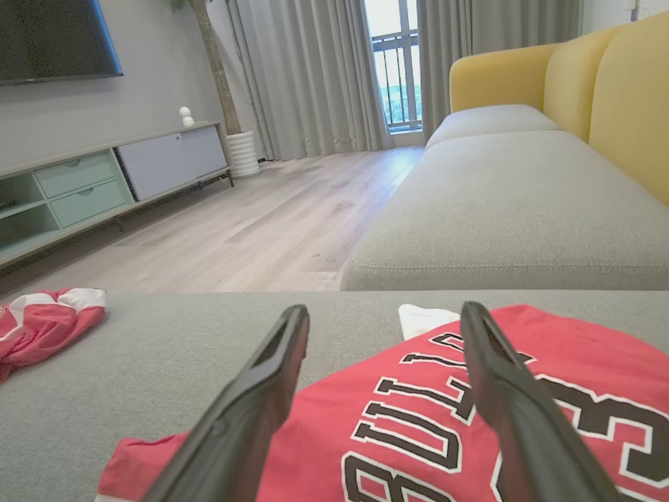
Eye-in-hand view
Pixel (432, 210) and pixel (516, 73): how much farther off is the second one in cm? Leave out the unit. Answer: 161
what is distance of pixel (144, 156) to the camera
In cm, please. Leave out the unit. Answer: 241
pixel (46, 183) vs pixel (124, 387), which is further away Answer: pixel (46, 183)
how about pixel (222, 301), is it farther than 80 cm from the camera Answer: nope
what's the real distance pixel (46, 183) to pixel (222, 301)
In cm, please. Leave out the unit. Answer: 192
